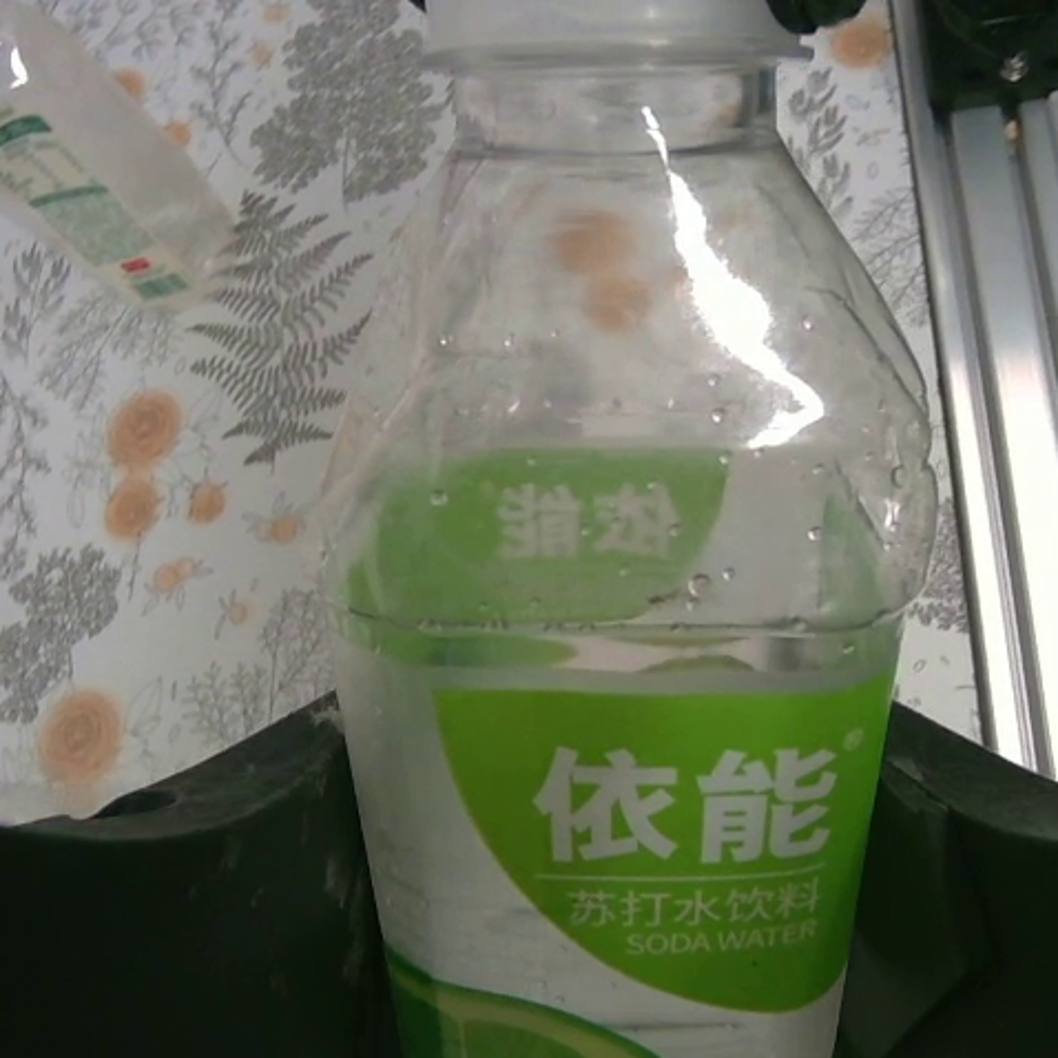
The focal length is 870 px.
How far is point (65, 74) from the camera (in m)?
0.33
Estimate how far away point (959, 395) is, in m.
0.36
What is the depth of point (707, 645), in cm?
6.8
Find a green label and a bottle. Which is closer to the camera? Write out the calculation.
Green label: pixel (685, 831), depth ~ 7.4 cm
Bottle: pixel (14, 109), depth ~ 32.5 cm
Compare the depths: 7.4 < 32.5
Closer: green label
